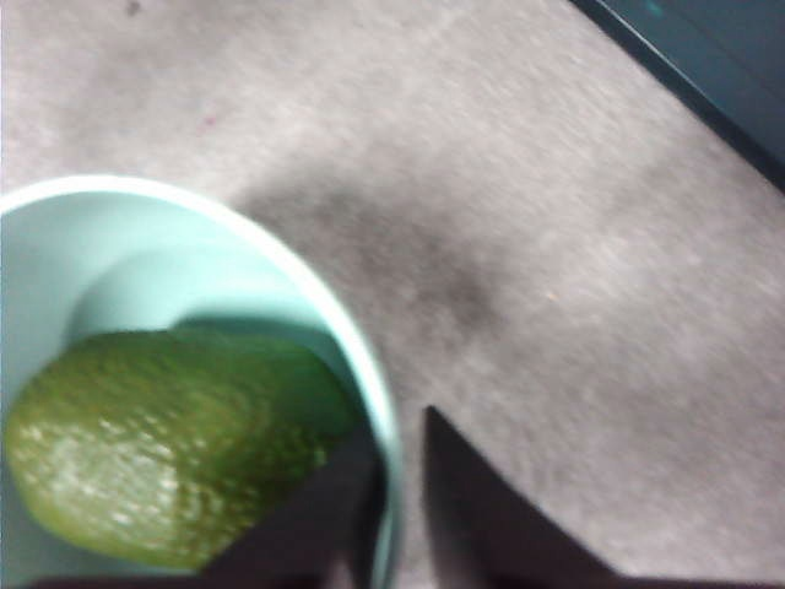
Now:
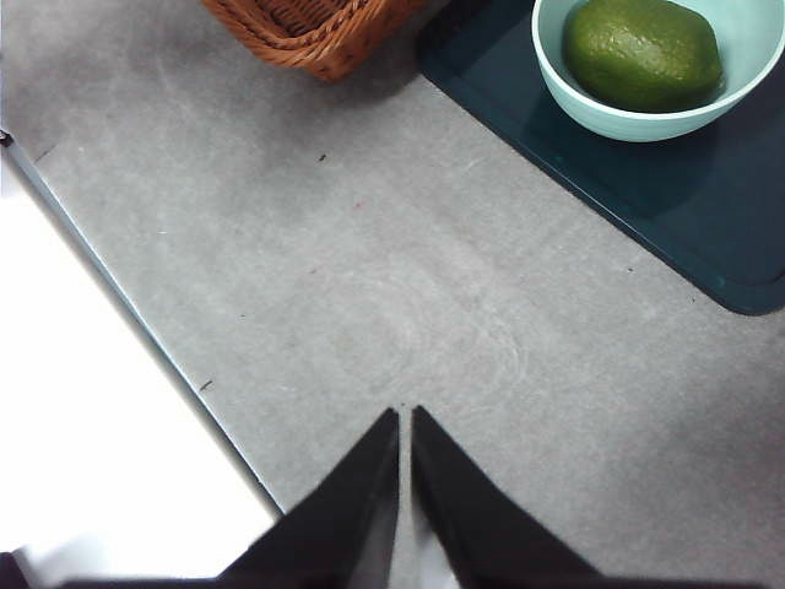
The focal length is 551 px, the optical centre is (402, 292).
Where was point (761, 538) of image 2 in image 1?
out of view
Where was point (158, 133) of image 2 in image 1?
out of view
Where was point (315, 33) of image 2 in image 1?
out of view
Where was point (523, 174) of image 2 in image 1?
[567, 50]
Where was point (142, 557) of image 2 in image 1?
out of view
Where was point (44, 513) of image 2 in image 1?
out of view
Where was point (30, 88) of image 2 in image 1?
out of view
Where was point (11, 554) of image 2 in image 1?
out of view
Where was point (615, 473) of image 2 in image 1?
out of view
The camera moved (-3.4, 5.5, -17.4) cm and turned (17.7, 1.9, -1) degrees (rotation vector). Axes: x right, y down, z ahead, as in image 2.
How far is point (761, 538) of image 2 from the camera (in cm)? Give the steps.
Same point in image 1: out of view, so can't triangulate
Depth by eye ≈ 25.7 cm
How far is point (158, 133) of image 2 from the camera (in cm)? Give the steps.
Same point in image 1: out of view, so can't triangulate
Depth by eye ≈ 38.6 cm
